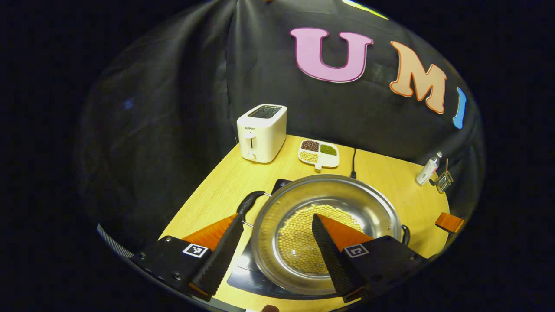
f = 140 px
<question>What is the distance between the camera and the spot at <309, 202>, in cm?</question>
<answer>27.6 cm.</answer>
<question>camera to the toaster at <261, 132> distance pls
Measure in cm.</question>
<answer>39.0 cm.</answer>
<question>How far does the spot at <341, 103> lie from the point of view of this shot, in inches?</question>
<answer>18.8 in.</answer>
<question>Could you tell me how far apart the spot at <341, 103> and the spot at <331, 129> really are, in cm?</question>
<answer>14.4 cm.</answer>
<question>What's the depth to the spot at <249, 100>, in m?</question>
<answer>0.599 m.</answer>
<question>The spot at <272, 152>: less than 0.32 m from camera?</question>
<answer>No.</answer>
